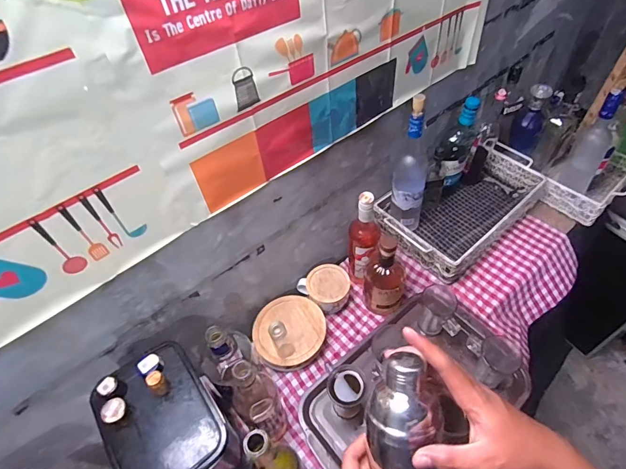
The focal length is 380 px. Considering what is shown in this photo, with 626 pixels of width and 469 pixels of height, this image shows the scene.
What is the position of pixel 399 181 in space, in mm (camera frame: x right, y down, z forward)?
(199, -121, 841)

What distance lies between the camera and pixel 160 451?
0.512m

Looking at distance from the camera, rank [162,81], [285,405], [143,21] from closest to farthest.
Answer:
[143,21] → [162,81] → [285,405]

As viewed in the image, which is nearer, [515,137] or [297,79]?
[297,79]

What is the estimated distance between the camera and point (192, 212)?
583mm

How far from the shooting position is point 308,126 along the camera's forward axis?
63.9 centimetres

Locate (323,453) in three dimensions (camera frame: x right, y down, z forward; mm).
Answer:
(23, 399, 701)

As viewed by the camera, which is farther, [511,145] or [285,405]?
[511,145]

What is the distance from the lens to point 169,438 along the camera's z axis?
0.524 m

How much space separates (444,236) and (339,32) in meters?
0.561

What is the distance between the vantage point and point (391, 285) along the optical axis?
2.595 feet

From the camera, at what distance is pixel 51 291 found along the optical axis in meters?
0.498

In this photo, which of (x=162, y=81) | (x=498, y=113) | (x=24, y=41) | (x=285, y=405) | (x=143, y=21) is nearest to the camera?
(x=24, y=41)

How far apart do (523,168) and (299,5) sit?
767 mm

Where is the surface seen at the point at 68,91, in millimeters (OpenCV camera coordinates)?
(-239, -142, 390)

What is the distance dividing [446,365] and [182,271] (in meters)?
0.458

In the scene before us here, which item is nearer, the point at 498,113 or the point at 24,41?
the point at 24,41

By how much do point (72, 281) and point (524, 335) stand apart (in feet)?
2.836

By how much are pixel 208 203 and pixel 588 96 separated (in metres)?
1.572

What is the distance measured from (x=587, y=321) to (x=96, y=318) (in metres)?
1.509

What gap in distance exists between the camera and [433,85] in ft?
2.633

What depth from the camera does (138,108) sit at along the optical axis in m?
0.443

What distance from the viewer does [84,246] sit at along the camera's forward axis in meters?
0.499
